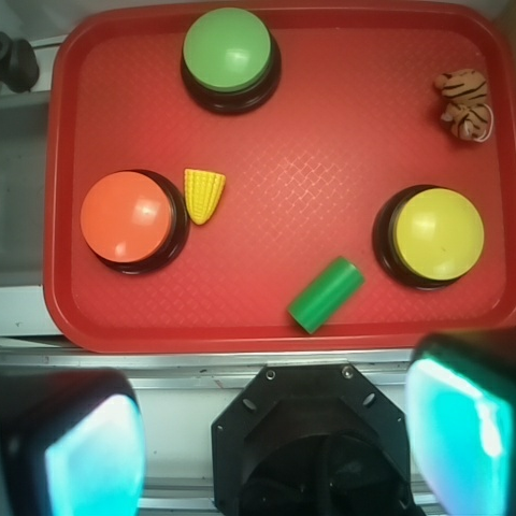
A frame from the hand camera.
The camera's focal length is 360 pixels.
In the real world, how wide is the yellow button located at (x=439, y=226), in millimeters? About 70 mm
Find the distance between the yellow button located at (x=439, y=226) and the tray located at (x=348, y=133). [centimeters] About 11.2 cm
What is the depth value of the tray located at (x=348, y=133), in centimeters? About 30.5 cm
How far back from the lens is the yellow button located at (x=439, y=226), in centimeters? About 26.1 cm
